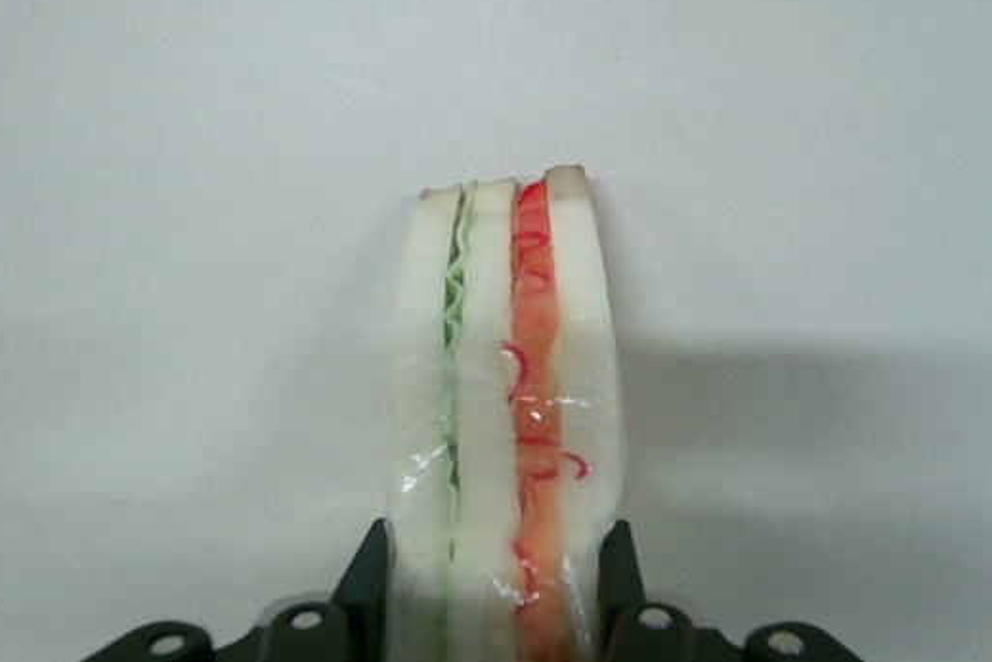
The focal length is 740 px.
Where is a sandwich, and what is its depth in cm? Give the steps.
Location: (507, 462)
Edge pixels: (393, 461), (624, 474)
Size in pixels = √((624 - 393)² + (474 - 461)²) = 231 px
True size ≈ 4.7 cm
Distance = focal length × true size / size in pixels = 740 × 4.7 / 231 = 15.1 cm
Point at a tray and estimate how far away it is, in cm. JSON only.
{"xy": [174, 230], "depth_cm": 21.1}
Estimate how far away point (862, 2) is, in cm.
20.4
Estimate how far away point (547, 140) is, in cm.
20.8
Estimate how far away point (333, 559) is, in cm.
22.3
